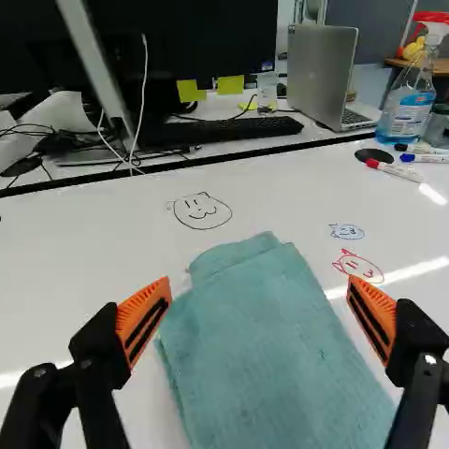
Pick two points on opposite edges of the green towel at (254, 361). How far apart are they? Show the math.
Actual size ≈ 18.4 cm
Edges: (172, 389), (346, 331)
Size in pixels = sqrt((346 - 172)^2 + (389 - 331)^2) = 183 px
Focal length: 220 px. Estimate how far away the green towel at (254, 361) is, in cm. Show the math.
Distance = focal length * actual size / size in pixels = 220 * 18.4 / 183 = 22.1 cm
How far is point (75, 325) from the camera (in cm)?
25.0
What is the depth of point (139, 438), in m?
0.183
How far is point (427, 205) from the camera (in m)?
0.411
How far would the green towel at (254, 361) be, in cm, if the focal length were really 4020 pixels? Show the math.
Distance = focal length * actual size / size in pixels = 4020 * 18.4 / 183 = 404.2 cm
